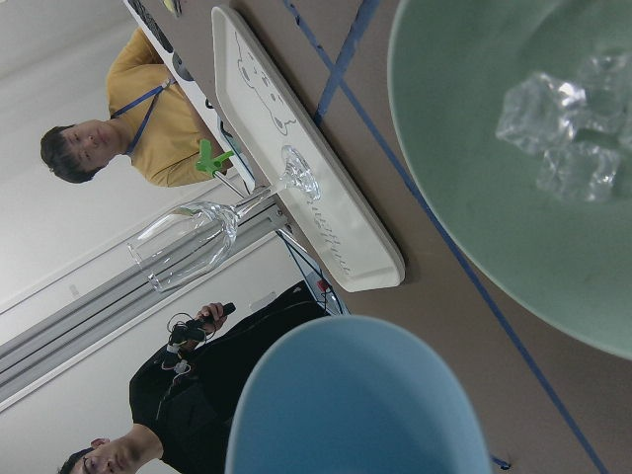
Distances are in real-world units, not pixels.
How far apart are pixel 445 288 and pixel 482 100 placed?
0.212 m

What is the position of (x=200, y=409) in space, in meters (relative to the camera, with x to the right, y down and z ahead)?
(-0.302, 0.443, 1.200)

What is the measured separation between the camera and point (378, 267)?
18.55 inches

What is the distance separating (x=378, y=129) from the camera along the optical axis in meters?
0.319

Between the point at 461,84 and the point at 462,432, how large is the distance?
133mm

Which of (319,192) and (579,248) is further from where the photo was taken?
(319,192)

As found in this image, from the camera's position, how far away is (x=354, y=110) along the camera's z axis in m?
0.331

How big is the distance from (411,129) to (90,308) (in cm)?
57.5

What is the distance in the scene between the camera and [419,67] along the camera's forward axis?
17.0 cm

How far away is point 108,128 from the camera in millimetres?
1589

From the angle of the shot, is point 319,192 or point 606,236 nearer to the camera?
point 606,236

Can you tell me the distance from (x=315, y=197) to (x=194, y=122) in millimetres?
1238

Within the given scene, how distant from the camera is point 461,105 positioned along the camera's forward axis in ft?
0.603

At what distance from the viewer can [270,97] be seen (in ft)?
1.507

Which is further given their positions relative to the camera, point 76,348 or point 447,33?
point 76,348

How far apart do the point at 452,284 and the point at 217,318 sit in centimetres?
116.7

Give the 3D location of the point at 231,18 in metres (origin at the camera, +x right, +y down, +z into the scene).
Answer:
(-0.074, -0.194, 0.401)

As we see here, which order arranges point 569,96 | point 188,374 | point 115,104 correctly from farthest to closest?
point 115,104 → point 188,374 → point 569,96

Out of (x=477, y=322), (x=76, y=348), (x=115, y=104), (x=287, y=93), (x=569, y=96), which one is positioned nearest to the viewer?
(x=569, y=96)

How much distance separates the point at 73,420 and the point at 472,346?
2.401 metres

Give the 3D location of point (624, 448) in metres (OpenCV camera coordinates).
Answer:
(0.190, 0.129, 0.281)

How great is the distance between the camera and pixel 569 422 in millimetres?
322

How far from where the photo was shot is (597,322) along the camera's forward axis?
162 mm
